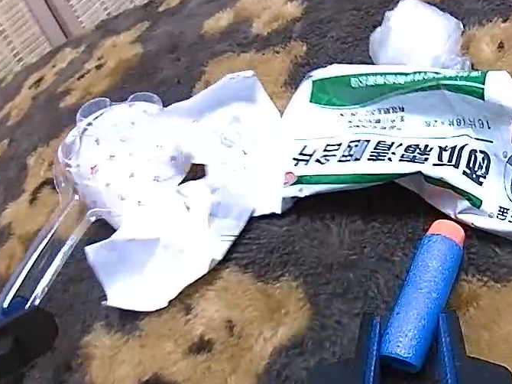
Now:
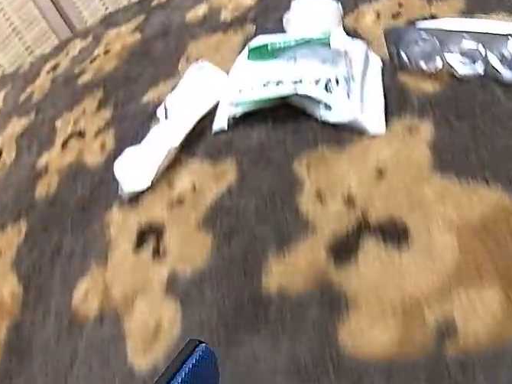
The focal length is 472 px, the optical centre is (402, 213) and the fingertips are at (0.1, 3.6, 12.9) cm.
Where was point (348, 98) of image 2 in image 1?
out of view
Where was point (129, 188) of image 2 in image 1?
[118, 302]
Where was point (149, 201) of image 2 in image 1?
[153, 333]
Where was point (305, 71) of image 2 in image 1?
[429, 135]
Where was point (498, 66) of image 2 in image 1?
out of view
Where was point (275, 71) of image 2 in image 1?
[370, 127]
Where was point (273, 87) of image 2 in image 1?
[368, 156]
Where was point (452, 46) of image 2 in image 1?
out of view
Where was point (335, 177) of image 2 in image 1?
[505, 342]
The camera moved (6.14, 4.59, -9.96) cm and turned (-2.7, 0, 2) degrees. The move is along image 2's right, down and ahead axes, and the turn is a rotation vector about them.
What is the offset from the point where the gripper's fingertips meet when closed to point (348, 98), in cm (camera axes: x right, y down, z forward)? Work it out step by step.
In image 1: out of view, so can't triangulate
Depth ~ 23.7 cm
Right of the camera ~ -2.8 cm
Down from the camera ~ -5.9 cm
Offset = (right, down, depth) - fingertips = (-2.8, -5.9, 23.7) - (0.1, 3.6, 12.9) = (-2.9, -9.5, 10.8) cm
Between the fingers? no
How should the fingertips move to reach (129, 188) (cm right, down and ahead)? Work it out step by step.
In image 1: (118, 302)
Lens distortion: too large to triangulate
Depth ~ 25.4 cm
Right of the camera ~ -16.8 cm
Down from the camera ~ -1.5 cm
Offset = (right, down, depth) - fingertips = (-16.8, -1.5, 25.4) - (0.1, 3.6, 12.9) = (-16.9, -5.1, 12.5) cm
Between the fingers? no
